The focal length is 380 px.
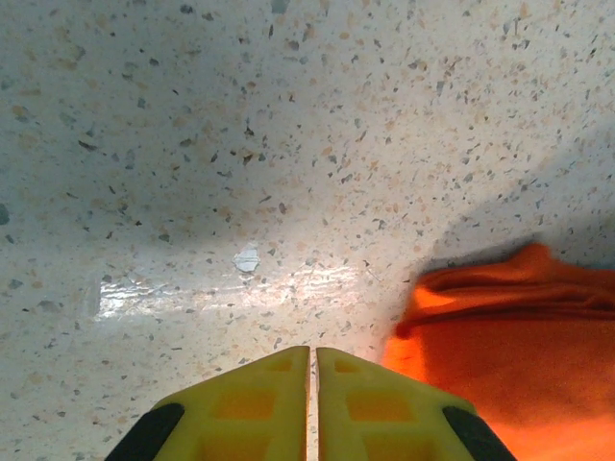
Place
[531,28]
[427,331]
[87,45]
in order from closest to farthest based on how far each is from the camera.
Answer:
[87,45], [531,28], [427,331]

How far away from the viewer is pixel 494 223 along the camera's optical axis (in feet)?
0.481

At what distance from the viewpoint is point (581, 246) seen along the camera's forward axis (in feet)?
0.564

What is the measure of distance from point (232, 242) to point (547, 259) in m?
0.133

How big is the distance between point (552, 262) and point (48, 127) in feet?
0.611

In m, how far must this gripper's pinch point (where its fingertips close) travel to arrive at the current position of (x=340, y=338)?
0.053

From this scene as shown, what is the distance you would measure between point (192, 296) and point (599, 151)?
0.544 feet

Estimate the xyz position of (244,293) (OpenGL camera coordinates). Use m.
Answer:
(-0.021, -0.021, -0.122)

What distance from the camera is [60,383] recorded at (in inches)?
4.47

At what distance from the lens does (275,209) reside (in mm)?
114

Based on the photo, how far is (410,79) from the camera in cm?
11.1

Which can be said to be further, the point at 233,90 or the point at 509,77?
the point at 509,77

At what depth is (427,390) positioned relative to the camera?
0.221ft

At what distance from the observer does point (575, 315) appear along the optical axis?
144 millimetres

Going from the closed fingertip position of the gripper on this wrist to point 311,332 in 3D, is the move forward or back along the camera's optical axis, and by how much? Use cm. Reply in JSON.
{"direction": "forward", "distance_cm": 4.5}

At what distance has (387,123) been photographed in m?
0.114

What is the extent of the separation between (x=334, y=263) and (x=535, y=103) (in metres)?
0.090

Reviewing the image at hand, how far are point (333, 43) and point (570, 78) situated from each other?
91 millimetres

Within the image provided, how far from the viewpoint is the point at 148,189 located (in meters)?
0.099

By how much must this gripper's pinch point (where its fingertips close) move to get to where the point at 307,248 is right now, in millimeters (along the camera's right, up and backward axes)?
(-1, 28, -30)

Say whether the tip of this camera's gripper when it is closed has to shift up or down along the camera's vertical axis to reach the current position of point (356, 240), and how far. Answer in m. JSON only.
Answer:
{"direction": "up", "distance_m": 0.031}

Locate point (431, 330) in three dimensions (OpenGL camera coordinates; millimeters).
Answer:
(48, -39, -145)

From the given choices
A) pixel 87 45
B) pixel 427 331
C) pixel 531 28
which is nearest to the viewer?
pixel 87 45

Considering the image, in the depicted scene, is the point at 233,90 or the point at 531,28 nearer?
the point at 233,90

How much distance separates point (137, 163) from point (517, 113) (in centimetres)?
12.3

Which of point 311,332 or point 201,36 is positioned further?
point 311,332

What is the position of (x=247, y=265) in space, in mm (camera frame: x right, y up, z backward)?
(-19, -11, -118)
